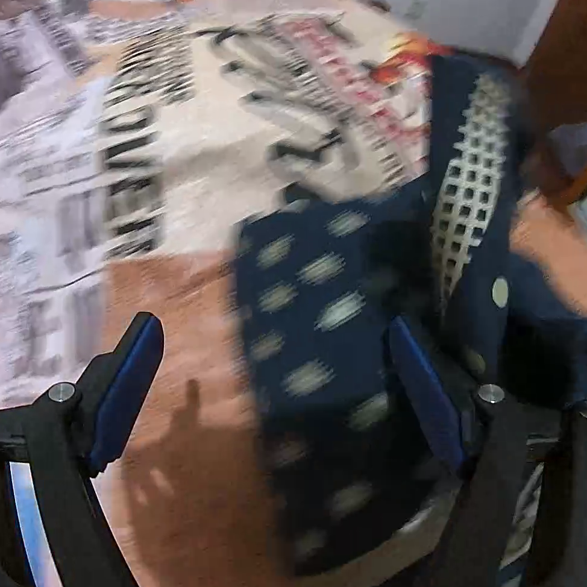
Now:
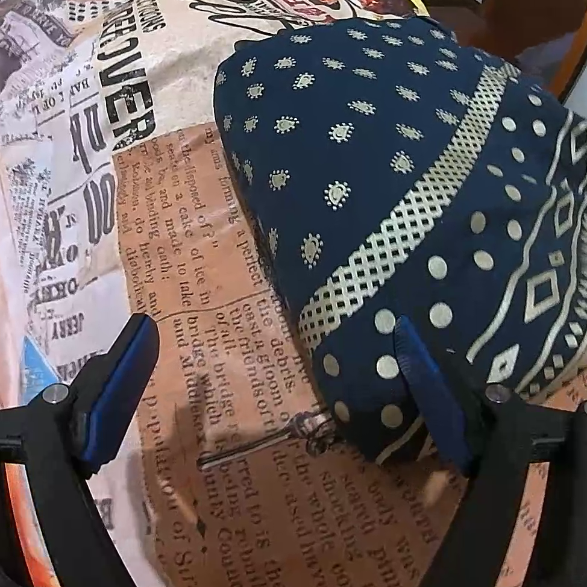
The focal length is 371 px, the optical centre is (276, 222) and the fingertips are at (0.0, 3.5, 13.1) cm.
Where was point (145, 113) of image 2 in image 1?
[153, 215]
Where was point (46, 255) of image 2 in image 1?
[26, 354]
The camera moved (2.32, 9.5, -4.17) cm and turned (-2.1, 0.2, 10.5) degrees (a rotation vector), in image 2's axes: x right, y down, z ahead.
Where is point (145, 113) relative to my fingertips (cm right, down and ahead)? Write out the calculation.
Match in image 1: (153, 215)
Lens distortion: too large to triangulate
Depth ≈ 29.1 cm
Right of the camera ≈ -11.1 cm
Down from the camera ≈ -9.2 cm
From the fingertips = (right, down, depth) − fingertips = (-11.1, -9.2, 29.1) − (0.0, 3.5, 13.1) = (-11.1, -12.7, 16.0) cm
If I closed now, would that point be between the fingertips? no
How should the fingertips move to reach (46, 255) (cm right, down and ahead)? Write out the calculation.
Match in image 1: (26, 354)
Lens distortion: too large to triangulate
Depth ≈ 25.9 cm
Right of the camera ≈ -18.8 cm
Down from the camera ≈ 2.8 cm
From the fingertips = (right, down, depth) − fingertips = (-18.8, 2.8, 25.9) − (0.0, 3.5, 13.1) = (-18.8, -0.7, 12.8) cm
If I closed now, would that point be between the fingertips? no
